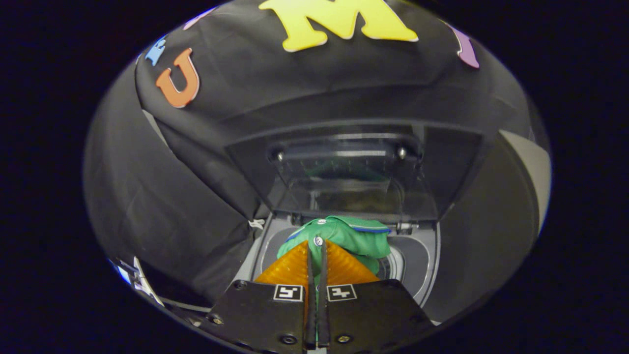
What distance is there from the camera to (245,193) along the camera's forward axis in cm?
87.9

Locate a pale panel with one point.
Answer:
[533,162]

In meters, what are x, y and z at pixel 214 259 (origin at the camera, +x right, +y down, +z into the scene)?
(-0.779, 0.691, 0.819)

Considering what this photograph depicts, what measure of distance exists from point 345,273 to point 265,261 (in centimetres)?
25.5

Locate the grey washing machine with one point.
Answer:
(417, 260)

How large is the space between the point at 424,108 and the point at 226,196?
1.080 metres

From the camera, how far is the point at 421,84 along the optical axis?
0.297m

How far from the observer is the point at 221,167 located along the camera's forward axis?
715 mm

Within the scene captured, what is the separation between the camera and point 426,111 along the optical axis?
36.7 cm

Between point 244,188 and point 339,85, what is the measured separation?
77.8 centimetres

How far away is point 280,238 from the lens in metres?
0.304

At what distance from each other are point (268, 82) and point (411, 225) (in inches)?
20.97

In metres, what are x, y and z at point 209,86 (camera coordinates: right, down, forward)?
(-0.381, -0.365, 0.347)

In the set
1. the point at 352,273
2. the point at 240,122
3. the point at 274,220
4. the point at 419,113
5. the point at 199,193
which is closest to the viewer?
the point at 352,273

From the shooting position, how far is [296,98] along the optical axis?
0.409 metres

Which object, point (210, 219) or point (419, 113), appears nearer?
point (419, 113)

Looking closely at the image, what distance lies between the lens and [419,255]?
7.79 inches

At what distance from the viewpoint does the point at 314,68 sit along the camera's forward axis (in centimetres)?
32.0

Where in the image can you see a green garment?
[351,235]

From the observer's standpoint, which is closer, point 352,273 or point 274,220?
point 352,273
